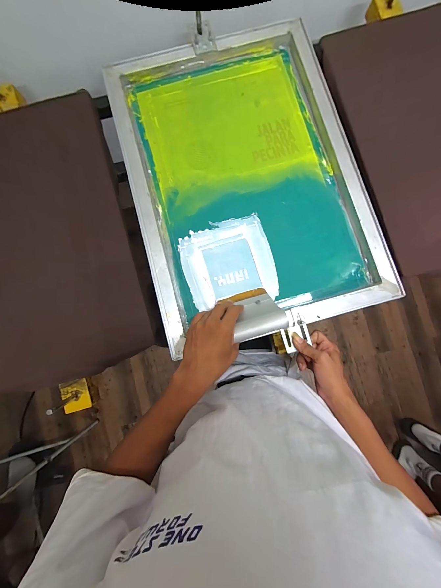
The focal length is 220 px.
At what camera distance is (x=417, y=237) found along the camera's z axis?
1.668 feet

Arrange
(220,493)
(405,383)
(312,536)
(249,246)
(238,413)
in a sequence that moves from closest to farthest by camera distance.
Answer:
(312,536)
(220,493)
(238,413)
(249,246)
(405,383)

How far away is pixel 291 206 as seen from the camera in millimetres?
491

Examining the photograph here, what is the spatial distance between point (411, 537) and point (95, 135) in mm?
761

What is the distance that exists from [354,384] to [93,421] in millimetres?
1515

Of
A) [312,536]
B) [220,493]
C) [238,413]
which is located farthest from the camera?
[238,413]

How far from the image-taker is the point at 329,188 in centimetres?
49.3

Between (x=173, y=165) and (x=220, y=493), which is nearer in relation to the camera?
(x=220, y=493)

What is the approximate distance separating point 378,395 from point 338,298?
4.081 feet

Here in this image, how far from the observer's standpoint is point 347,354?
51.64 inches

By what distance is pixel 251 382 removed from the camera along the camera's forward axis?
391 millimetres

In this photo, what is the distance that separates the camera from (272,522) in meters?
0.166

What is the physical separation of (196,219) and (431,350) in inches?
63.16

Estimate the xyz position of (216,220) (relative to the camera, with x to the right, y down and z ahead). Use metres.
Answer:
(-0.009, -0.161, 0.489)

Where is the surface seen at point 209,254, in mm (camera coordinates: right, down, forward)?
(-23, -85, 477)

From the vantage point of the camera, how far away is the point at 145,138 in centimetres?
51.6

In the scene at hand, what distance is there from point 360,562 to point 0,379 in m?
0.729

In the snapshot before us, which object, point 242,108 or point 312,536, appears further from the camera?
point 242,108

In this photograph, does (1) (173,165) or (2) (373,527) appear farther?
(1) (173,165)

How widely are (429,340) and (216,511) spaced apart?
1684 mm

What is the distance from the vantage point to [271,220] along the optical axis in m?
0.488

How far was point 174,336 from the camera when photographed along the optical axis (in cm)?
43.3

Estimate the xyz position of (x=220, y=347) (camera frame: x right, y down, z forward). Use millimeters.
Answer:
(-1, 77, 322)
